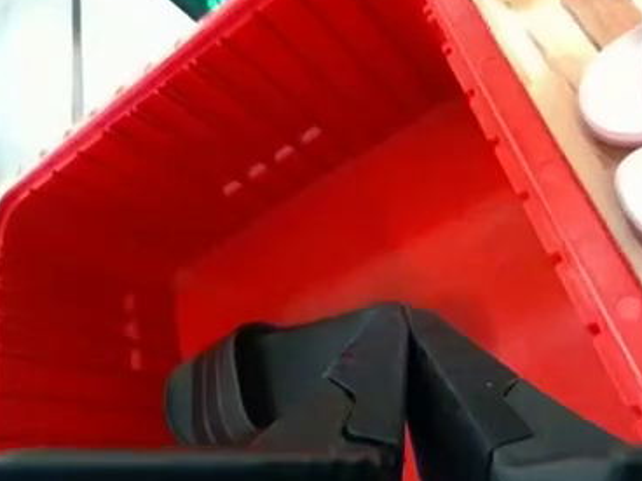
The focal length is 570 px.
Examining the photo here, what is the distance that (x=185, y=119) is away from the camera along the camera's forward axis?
466mm

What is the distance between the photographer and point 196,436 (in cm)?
48.4

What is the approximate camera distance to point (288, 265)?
560mm

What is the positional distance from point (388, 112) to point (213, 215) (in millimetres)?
205

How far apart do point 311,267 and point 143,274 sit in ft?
0.614

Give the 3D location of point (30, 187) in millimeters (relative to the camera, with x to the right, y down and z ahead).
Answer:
(-246, -45, 496)

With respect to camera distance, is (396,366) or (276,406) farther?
(276,406)

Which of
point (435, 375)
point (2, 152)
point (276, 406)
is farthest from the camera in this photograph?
point (2, 152)

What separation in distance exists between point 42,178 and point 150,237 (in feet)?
0.416

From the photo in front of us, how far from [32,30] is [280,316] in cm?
371.5

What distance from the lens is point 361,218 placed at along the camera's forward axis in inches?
20.77

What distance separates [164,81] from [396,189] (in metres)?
0.216

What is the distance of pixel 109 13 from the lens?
302.9 cm

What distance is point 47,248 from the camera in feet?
1.739

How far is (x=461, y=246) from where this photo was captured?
459 mm

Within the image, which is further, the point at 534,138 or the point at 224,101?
the point at 224,101

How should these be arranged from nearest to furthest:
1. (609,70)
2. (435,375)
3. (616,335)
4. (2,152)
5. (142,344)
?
(435,375) → (616,335) → (609,70) → (142,344) → (2,152)

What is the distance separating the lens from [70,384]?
0.482 m

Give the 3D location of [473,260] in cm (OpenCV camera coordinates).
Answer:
(12.3, 1.6, 44.9)

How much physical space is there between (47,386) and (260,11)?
0.335 m

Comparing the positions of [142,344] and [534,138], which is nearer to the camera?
[534,138]

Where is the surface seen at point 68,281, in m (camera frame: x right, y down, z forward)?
(-0.231, 0.038, 0.535)

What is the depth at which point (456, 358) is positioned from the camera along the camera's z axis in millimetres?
80
